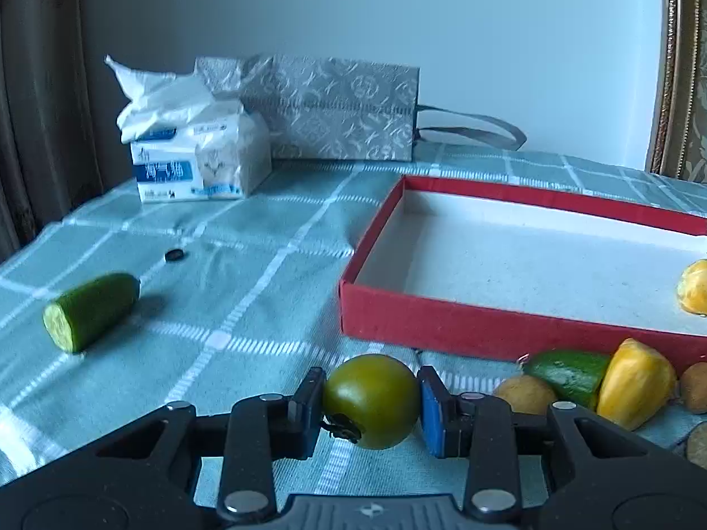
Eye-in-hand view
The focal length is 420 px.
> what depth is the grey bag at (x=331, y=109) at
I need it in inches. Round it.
19 inches
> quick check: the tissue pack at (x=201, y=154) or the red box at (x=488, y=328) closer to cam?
The red box
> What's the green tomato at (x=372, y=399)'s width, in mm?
32 millimeters
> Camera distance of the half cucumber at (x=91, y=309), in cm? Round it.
21 centimeters
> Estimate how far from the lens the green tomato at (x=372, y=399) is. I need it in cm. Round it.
12 centimeters
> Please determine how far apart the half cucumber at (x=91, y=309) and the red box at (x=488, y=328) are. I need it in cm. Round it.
22 centimeters
